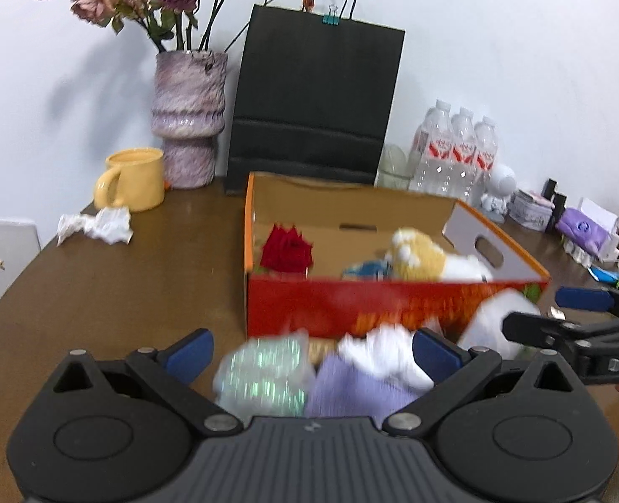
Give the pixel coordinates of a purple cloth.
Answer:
[358, 393]

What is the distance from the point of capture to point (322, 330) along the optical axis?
25.2cm

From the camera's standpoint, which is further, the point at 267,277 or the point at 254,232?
the point at 254,232

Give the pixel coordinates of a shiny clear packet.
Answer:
(265, 376)

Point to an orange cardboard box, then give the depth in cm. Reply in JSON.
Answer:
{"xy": [399, 304], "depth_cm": 25.0}

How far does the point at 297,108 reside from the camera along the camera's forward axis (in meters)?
0.47

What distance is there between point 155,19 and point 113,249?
36.9cm

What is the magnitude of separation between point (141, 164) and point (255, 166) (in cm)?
19.0

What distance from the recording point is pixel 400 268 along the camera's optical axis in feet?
1.03

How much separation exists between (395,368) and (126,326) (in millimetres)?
228

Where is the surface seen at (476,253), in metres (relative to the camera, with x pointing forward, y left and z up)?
(0.419, -0.247, -0.002)

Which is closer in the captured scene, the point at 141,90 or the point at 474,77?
the point at 141,90

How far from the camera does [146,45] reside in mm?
466

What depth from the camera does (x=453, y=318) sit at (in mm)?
276

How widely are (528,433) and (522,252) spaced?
1.200ft

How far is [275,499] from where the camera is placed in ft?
0.12

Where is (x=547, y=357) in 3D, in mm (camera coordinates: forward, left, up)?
(73, -74, -33)

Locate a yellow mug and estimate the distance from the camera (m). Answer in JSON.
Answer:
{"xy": [135, 180], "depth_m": 0.400}

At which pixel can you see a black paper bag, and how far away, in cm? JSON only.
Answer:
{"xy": [316, 98], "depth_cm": 46.9}

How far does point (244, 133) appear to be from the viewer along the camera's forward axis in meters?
0.48

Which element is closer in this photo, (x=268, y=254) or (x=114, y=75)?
(x=268, y=254)

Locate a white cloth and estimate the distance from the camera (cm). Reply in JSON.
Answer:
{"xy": [387, 355], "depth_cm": 22.1}

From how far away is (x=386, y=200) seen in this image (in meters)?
0.45
